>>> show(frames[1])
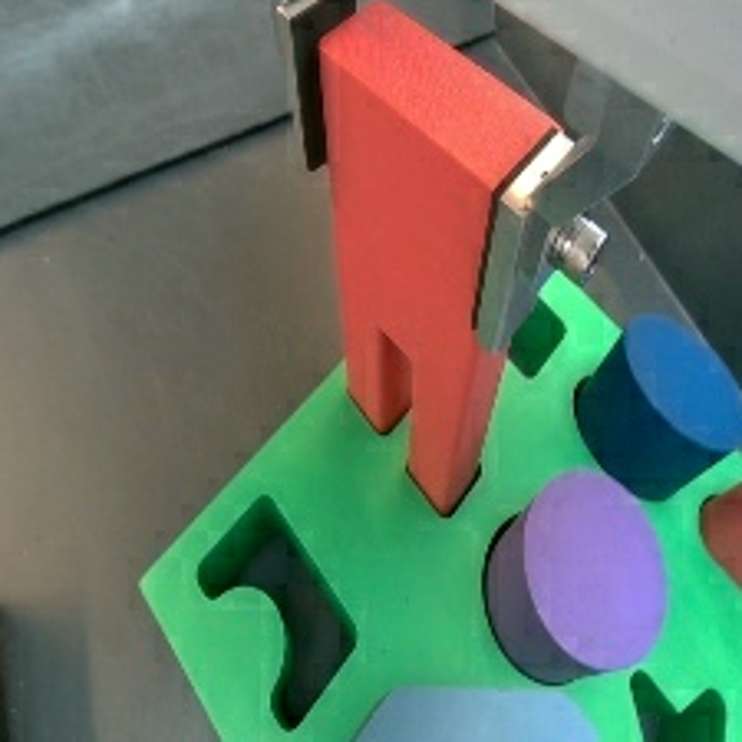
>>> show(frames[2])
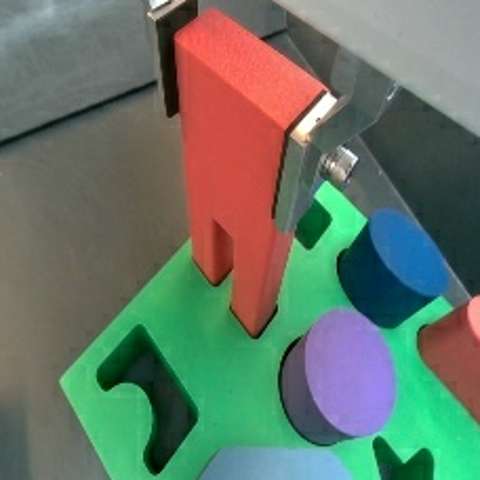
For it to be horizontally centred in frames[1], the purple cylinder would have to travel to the left.
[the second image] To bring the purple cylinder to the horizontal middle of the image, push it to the left.
